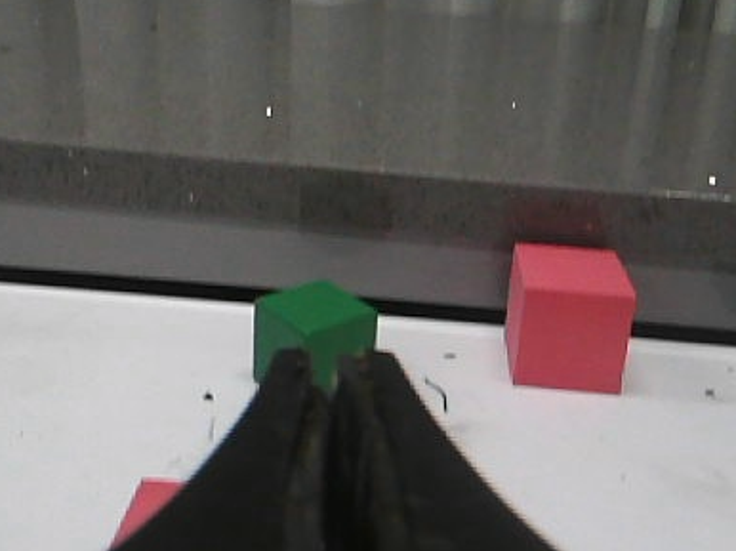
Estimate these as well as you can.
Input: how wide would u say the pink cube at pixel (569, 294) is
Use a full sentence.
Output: A gripper closing on the pink cube at pixel (569, 294) needs an opening of about 6.6 cm.
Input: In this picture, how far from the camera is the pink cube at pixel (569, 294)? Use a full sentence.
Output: In this image, the depth of the pink cube at pixel (569, 294) is roughly 50.4 cm.
